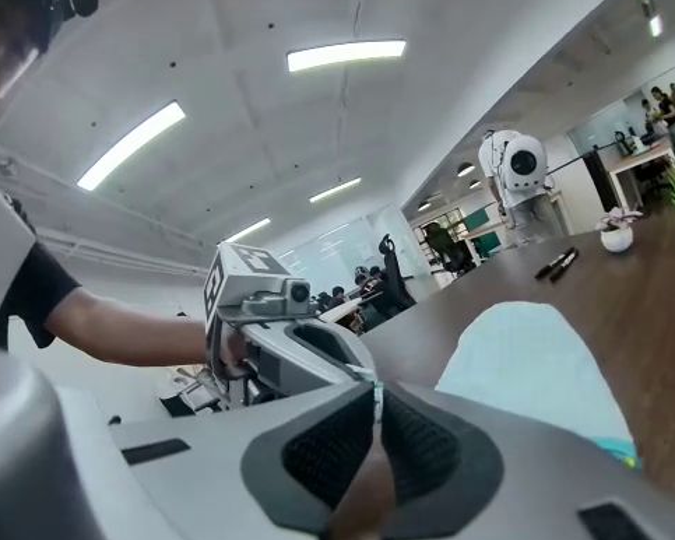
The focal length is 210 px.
A string stretched from the spot at x=280, y=273 to the spot at x=264, y=235 would measure 5.89 meters.
A string stretched from the spot at x=445, y=231 to the spot at x=460, y=300 would measure 2.69 meters.
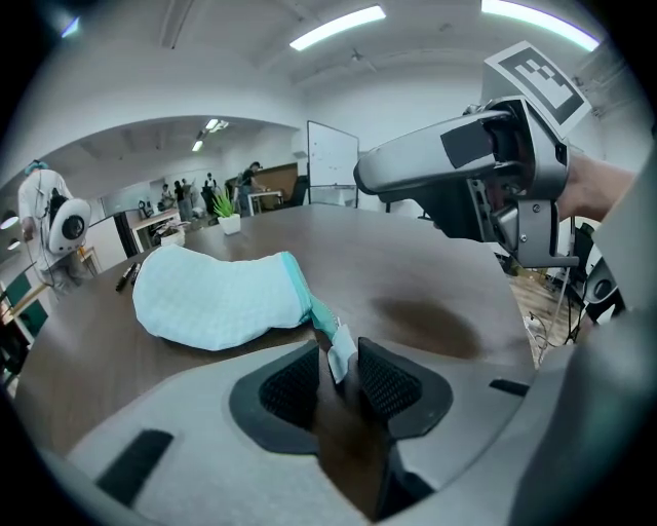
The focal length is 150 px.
A string stretched from the spot at x=403, y=343 to the spot at x=209, y=194 would measure 5.44 meters.
A string stretched from the spot at x=381, y=289 to the pouch at x=222, y=299 would measure 0.18 meters.
